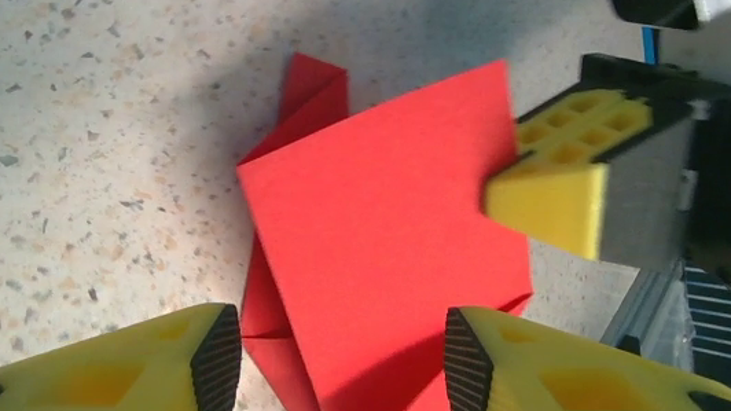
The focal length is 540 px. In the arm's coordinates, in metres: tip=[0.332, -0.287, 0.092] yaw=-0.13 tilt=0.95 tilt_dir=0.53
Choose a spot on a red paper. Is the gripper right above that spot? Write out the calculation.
Red paper: pixel (377, 238)
Spot straight below the gripper: (123, 264)
Offset right in the image ≈ 0.063 m
Offset up in the image ≈ 0.005 m
Image right, in the arm's axes = (cos(yaw), sin(yaw)) = (cos(-0.13), sin(-0.13)) = (0.992, -0.130)
Image up, in the arm's axes = (-sin(yaw), cos(yaw)) = (0.130, 0.992)
Move = offset right · image right + offset up · image up = 0.063 · (0.992, -0.130) + 0.005 · (0.130, 0.992) = (0.063, -0.003) m
Target = tip + move = (0.332, -0.287) + (0.063, -0.003) = (0.395, -0.290) m
Length of the move = √(0.063² + (-0.003)²) = 0.063 m
Lined up (within 0.02 m)? 0.063 ≥ 0.02, so no
